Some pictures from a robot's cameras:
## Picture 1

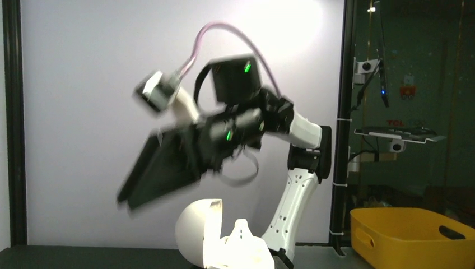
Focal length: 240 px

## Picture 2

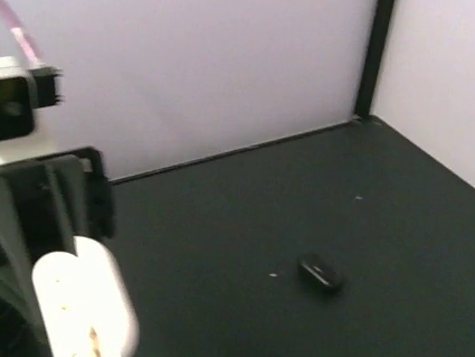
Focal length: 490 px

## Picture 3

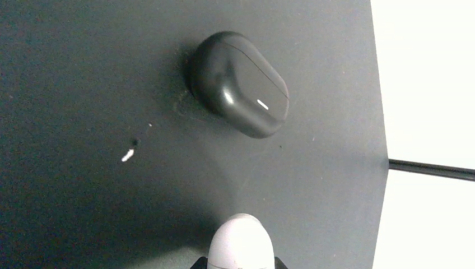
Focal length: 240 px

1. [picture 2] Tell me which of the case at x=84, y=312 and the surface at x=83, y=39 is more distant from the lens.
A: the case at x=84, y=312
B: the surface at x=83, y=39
B
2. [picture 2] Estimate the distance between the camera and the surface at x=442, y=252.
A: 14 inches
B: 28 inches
B
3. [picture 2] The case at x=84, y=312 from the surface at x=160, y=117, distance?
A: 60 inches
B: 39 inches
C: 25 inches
C
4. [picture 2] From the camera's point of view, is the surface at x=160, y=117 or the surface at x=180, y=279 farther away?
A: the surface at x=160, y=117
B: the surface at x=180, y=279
A
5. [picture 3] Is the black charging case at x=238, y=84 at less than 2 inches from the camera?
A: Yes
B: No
B
